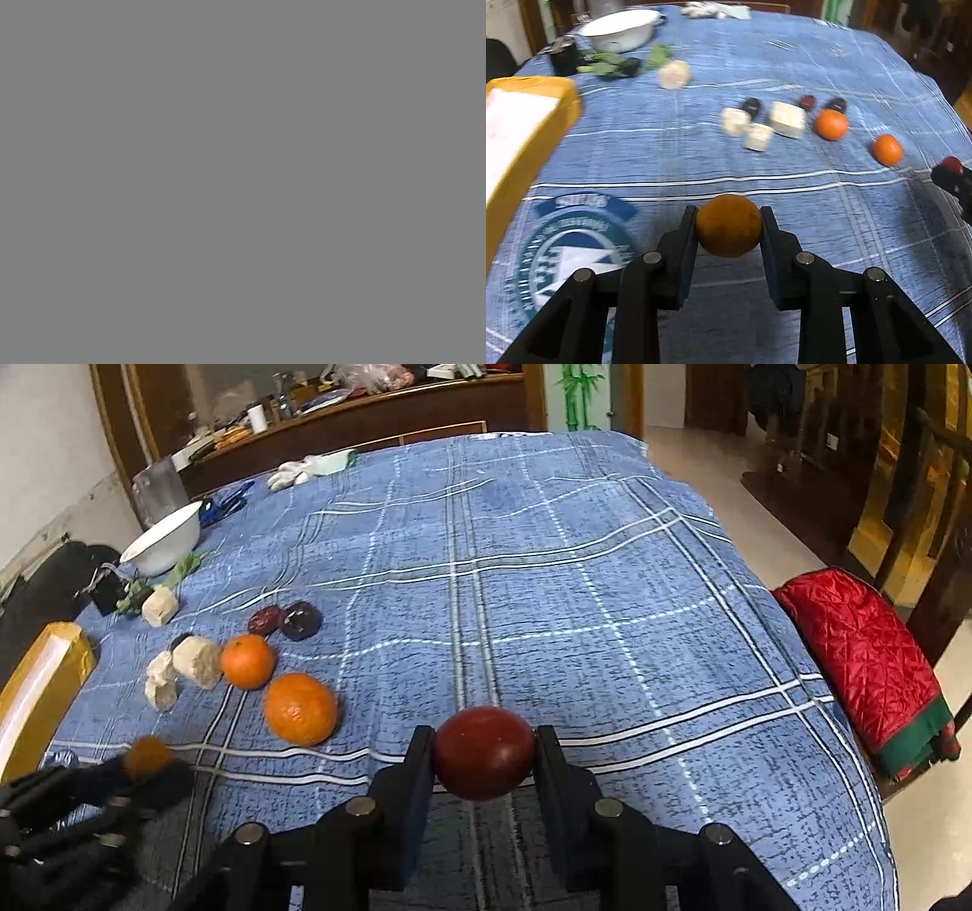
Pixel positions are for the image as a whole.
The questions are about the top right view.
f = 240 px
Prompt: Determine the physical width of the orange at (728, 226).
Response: Roughly 1.1 inches.

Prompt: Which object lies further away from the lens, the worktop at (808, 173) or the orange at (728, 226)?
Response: Looks like the worktop.

